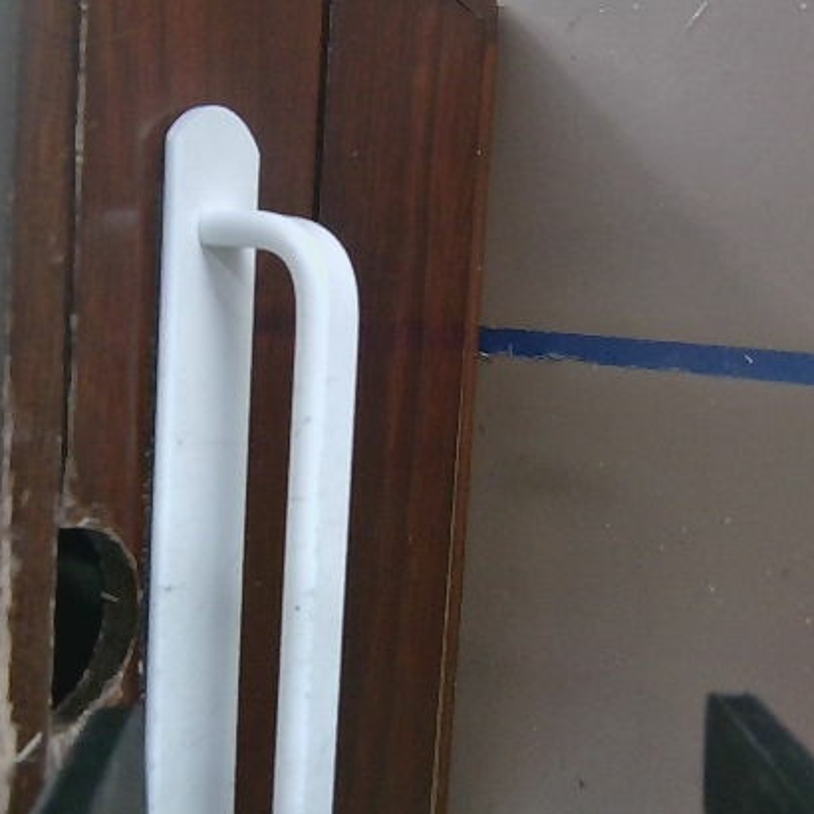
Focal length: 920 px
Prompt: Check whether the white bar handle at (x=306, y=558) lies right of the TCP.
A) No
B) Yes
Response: A

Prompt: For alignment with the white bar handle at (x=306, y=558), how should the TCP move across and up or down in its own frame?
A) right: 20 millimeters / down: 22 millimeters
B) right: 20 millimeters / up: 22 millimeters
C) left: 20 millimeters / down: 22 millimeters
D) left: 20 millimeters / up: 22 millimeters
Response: D

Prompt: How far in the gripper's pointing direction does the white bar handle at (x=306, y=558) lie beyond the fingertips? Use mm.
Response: 20 millimeters

